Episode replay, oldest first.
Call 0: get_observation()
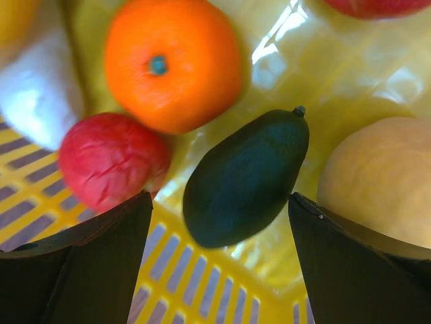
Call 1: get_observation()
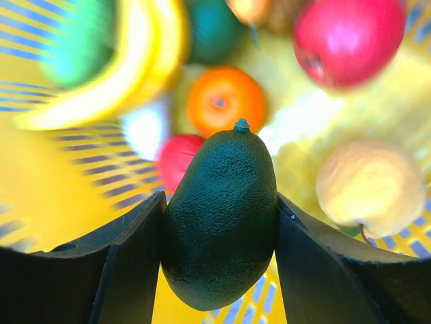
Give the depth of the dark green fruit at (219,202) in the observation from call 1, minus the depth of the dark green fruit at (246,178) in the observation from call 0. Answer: -26 mm
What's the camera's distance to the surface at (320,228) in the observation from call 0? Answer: Roughly 100 mm
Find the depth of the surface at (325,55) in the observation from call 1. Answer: Roughly 197 mm
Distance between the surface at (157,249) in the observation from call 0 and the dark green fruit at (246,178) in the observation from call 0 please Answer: Roughly 101 mm
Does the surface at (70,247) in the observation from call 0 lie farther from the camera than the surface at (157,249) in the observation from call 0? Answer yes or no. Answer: No
